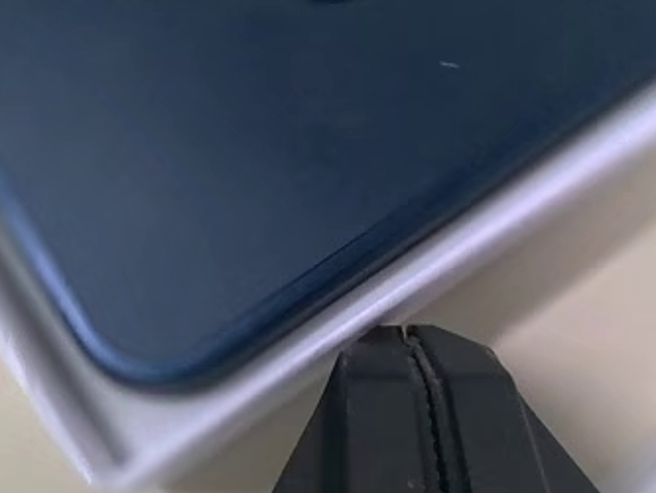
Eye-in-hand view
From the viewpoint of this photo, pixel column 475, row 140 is 9.5 cm away.
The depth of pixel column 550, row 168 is 9.5 cm.
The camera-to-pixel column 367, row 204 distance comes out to 9.3 cm.
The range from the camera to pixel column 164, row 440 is 8.9 cm.
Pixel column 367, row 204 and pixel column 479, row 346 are 2.2 cm apart.
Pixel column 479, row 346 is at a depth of 8.3 cm.
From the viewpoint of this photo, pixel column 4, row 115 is 10.2 cm away.
